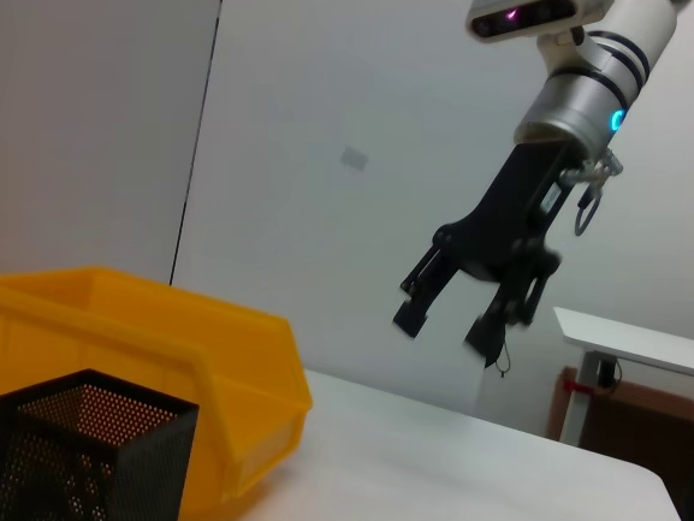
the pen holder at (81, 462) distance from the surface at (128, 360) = 5.9 inches.
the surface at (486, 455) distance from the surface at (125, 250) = 17.2 inches.
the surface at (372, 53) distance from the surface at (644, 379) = 92.5 inches.
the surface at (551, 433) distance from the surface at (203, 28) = 86.8 inches.
